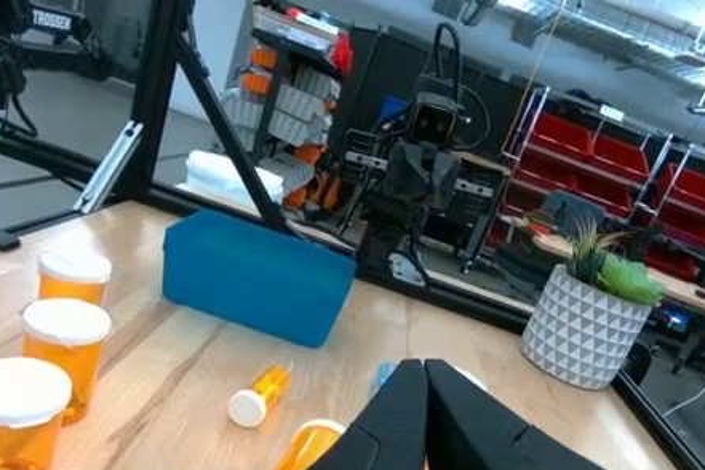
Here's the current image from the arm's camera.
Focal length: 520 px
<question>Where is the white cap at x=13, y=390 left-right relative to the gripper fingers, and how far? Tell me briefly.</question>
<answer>I'd say 171 millimetres left.</answer>
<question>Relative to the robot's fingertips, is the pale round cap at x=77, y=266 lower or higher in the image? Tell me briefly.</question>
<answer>The pale round cap at x=77, y=266 is higher in the image.</answer>
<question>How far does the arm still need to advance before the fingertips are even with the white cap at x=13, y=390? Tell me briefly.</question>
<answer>Approx. 105 millimetres.</answer>
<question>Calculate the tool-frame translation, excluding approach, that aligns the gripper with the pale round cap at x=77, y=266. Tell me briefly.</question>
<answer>Shift 215 millimetres left and 54 millimetres down.</answer>
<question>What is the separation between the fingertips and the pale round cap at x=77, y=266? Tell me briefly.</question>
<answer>The pale round cap at x=77, y=266 is 332 millimetres away.</answer>
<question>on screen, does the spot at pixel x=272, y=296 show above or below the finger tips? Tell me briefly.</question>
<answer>The spot at pixel x=272, y=296 appears above the finger tips in the photo.</answer>
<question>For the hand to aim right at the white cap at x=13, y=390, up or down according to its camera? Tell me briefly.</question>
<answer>Down, in its own frame.</answer>
